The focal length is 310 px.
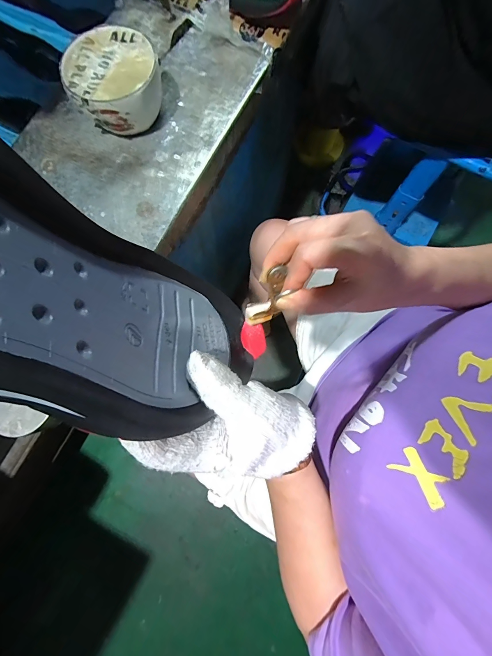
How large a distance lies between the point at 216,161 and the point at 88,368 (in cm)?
36.5

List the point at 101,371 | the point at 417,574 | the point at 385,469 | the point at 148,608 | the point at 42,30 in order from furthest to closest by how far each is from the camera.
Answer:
the point at 148,608 > the point at 42,30 > the point at 385,469 > the point at 417,574 > the point at 101,371

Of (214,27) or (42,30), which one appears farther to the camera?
(42,30)

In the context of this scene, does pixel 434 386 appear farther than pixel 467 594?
Yes

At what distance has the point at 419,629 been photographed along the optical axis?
15.9 centimetres

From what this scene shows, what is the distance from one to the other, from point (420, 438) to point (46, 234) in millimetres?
254

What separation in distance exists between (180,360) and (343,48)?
22.23 inches

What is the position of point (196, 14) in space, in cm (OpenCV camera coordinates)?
(-6.8, -43.2, 42.6)

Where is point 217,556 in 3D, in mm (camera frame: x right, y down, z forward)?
(-84, 684, 926)

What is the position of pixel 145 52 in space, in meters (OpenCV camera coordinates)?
(-0.113, -0.311, 0.349)

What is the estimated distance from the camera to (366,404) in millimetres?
271

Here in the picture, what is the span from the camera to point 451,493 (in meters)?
0.183

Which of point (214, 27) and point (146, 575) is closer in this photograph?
point (214, 27)

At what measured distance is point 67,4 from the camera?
575 millimetres

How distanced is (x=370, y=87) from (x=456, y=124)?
142 millimetres

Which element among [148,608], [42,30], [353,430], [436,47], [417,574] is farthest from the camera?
[148,608]

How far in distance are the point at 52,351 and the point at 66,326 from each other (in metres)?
0.017

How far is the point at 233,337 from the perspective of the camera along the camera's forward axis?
270 mm

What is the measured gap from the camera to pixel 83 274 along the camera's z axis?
0.504 feet

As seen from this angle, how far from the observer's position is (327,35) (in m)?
0.482

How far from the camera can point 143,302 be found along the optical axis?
0.642ft

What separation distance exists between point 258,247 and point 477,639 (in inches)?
22.00

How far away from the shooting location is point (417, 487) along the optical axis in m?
0.197
